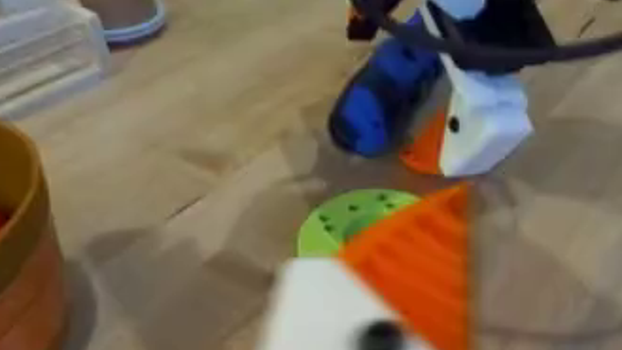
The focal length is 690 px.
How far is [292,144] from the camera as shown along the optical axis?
1.598 ft

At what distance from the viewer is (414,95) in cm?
49.1

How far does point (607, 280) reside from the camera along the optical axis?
0.371 metres

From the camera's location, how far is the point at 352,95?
46.9 cm

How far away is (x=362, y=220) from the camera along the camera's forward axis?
40.0cm

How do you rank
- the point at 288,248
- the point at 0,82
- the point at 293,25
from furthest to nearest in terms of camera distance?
the point at 293,25, the point at 0,82, the point at 288,248

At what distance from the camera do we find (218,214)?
0.433m

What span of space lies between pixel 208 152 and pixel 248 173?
37 mm

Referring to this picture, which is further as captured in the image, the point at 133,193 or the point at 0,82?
the point at 0,82

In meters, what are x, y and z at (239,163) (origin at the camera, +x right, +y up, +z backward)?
(-0.047, 0.008, -0.472)

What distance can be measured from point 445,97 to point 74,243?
0.279m

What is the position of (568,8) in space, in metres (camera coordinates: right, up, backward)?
(0.250, 0.163, -0.644)

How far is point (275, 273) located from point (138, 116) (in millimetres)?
193

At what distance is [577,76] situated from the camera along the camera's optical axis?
21.49 inches

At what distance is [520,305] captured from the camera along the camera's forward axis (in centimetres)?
36.2

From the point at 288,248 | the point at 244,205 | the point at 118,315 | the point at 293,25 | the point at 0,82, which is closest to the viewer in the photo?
the point at 118,315

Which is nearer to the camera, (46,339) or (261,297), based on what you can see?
(46,339)

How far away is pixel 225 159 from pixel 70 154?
10.3 centimetres

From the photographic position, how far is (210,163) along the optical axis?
1.553 feet

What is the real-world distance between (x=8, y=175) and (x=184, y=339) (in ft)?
0.379

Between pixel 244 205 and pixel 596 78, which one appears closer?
pixel 244 205

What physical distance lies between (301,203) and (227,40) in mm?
226

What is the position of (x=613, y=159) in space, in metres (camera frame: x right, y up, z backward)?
(0.211, 0.011, -0.458)
